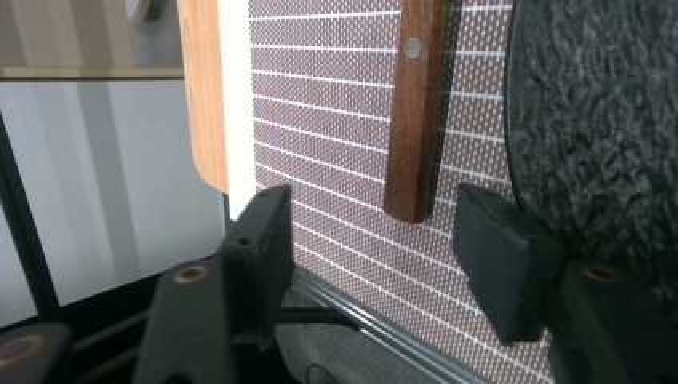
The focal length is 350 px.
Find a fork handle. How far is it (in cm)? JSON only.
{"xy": [413, 120], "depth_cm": 11.5}
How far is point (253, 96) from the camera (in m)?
0.19
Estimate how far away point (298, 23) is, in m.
0.16
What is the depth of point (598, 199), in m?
0.08
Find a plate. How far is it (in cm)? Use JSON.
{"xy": [606, 135], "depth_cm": 7.5}
